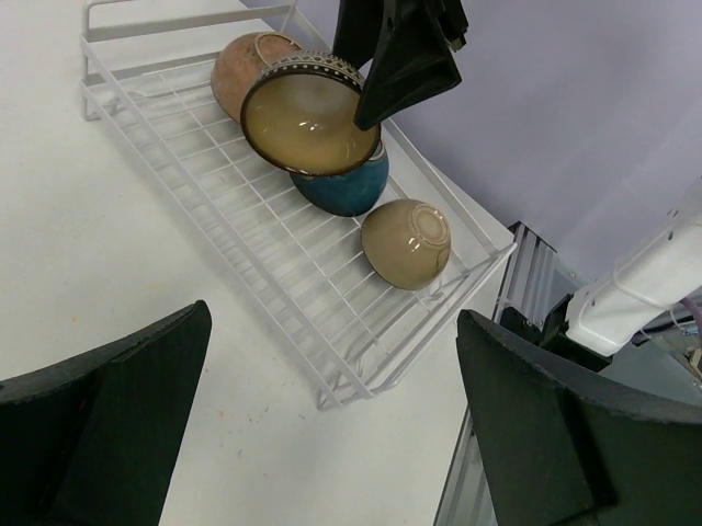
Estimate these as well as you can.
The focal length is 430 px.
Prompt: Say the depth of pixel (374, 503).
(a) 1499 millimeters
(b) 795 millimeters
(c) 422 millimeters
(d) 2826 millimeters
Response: c

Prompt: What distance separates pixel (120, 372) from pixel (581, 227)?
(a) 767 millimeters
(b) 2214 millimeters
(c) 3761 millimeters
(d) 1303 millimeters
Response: a

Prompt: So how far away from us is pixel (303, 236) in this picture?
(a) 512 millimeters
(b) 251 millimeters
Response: a

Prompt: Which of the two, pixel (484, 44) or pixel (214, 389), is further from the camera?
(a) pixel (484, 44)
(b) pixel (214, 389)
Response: a

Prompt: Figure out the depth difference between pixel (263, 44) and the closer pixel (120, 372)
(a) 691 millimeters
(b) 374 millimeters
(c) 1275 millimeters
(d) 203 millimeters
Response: b

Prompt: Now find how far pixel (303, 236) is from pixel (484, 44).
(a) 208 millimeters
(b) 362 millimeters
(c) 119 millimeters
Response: b

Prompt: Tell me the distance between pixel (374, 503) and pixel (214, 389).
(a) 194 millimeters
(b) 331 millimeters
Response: a

